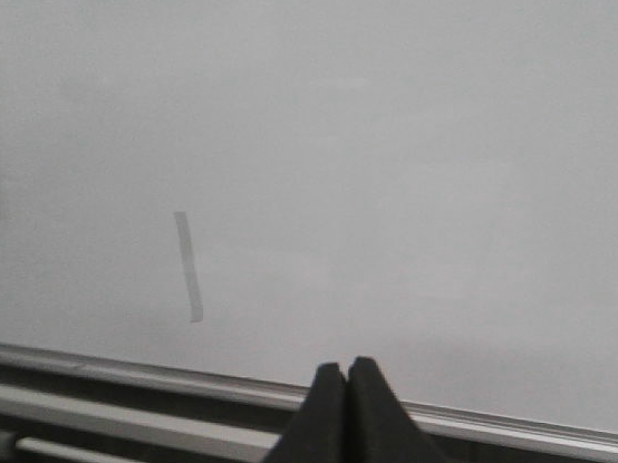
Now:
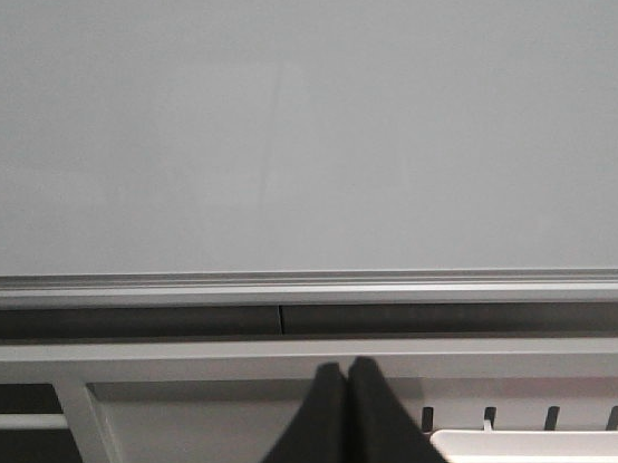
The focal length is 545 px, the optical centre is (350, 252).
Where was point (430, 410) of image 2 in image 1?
out of view
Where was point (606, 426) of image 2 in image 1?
out of view
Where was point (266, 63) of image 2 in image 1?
[523, 249]
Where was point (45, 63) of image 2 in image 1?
[350, 240]
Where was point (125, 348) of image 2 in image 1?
hidden
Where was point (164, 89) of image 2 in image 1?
[435, 263]
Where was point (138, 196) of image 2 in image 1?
[401, 339]
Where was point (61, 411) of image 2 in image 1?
out of view
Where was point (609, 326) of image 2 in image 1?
out of view
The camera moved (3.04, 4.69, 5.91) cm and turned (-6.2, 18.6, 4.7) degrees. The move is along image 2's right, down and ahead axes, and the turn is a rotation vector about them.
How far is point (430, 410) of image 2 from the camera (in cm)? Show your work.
Match in image 1: out of view, so can't triangulate
Estimated depth ≈ 35.5 cm
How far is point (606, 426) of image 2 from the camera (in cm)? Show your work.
Match in image 1: out of view, so can't triangulate
Estimated depth ≈ 36.8 cm
